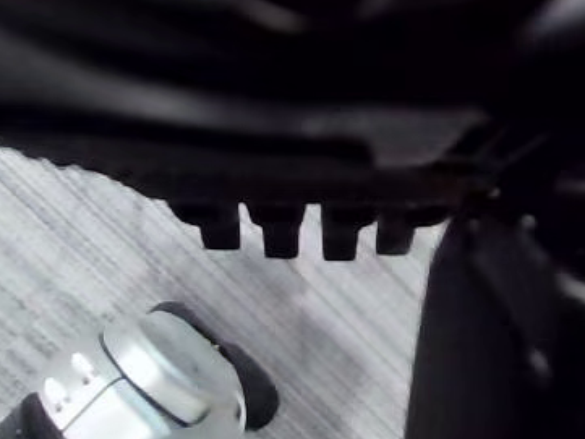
Of the two, the spot at pixel (435, 371) and the spot at pixel (336, 402), the one nearest the camera is the spot at pixel (435, 371).
In the depth comparison of the spot at pixel (38, 415) and the spot at pixel (226, 328), the closer one is the spot at pixel (38, 415).
A string stretched from the spot at pixel (435, 371) to the spot at pixel (226, 328) would measure 515 mm.
The actual distance between the spot at pixel (12, 368) and the spot at pixel (336, 402) is close to 360 mm.
The estimated depth of the spot at pixel (514, 258) from the camera is 50 mm.
The distance from the camera to the spot at pixel (12, 368) comes out to 519 mm.
The spot at pixel (324, 350) sits 579 mm from the camera.
A straight line from the spot at pixel (324, 350) to the spot at pixel (514, 258) would be 552 mm long.
